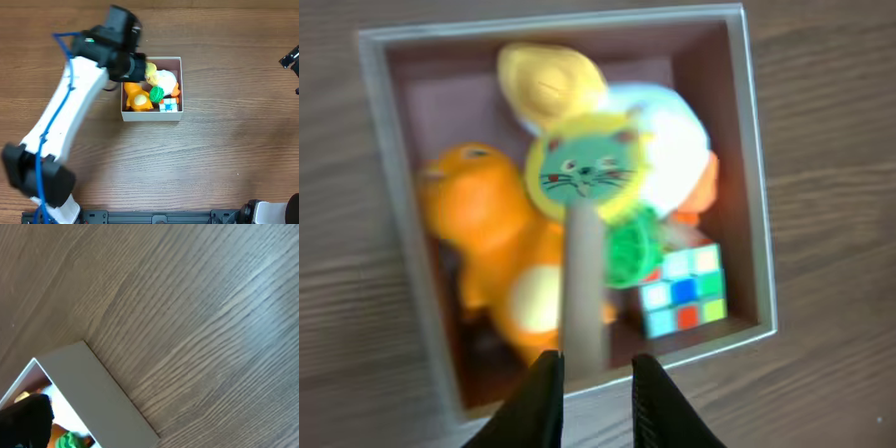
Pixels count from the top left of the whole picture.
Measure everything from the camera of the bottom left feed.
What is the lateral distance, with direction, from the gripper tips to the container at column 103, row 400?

left: 115 mm

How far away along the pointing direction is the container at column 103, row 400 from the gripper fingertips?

approximately 238 mm

